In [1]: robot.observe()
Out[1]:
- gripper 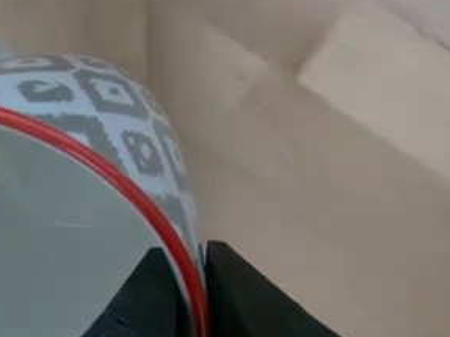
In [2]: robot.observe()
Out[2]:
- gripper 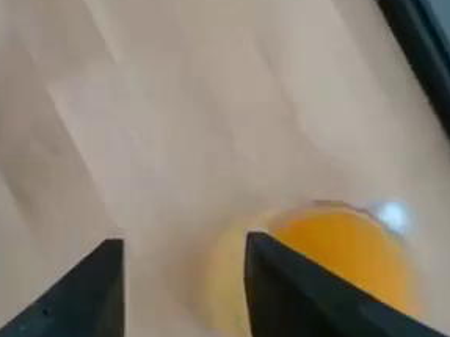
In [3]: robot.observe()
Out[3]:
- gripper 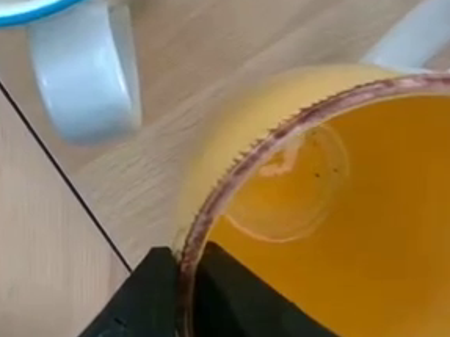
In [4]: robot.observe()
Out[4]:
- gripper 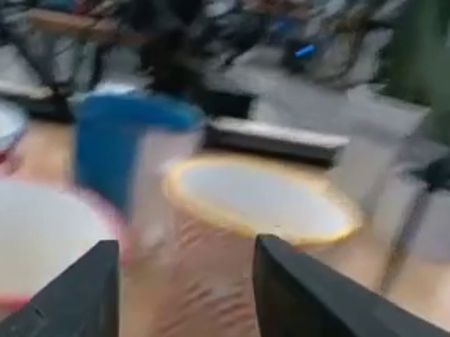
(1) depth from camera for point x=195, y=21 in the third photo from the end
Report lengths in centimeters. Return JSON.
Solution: {"value_cm": 36.0}
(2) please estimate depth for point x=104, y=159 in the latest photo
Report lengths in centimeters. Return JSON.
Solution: {"value_cm": 38.4}
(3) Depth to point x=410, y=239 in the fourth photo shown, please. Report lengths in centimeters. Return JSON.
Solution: {"value_cm": 61.4}
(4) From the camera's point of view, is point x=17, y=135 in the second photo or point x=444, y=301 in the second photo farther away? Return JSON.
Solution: {"value": "point x=444, y=301 in the second photo"}
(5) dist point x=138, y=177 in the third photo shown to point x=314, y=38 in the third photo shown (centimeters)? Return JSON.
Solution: {"value_cm": 8.5}
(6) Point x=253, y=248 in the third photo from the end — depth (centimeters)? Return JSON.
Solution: {"value_cm": 10.1}
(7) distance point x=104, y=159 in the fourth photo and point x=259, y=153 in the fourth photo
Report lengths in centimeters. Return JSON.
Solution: {"value_cm": 41.0}
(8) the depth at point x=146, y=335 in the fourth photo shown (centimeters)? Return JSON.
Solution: {"value_cm": 31.3}
